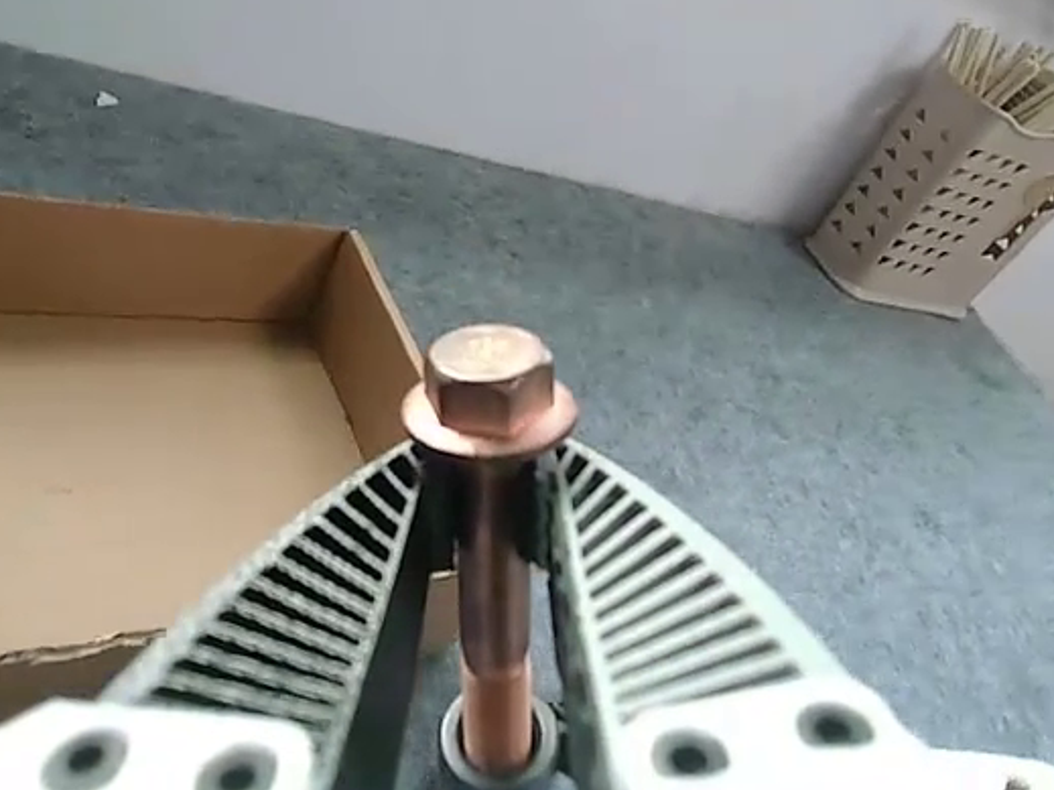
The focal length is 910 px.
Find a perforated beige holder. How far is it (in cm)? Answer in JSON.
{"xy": [955, 189], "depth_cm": 61.1}
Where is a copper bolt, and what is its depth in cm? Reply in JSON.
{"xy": [490, 409], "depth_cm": 11.4}
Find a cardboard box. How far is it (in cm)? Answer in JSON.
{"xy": [124, 388], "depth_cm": 31.0}
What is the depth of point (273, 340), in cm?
36.0
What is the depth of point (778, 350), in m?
0.550
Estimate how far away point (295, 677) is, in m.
0.085
